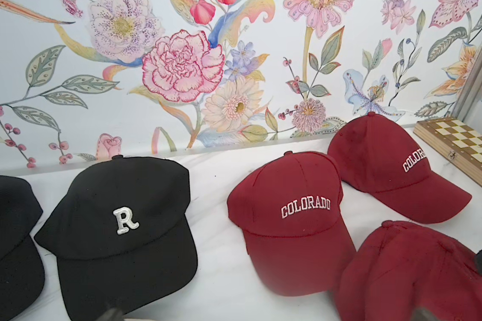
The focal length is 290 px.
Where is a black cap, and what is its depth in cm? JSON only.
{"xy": [116, 234], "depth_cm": 37.4}
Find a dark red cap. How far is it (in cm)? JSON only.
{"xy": [424, 272], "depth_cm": 29.3}
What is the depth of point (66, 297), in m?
0.350
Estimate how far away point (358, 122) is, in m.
0.581
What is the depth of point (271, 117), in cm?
67.2
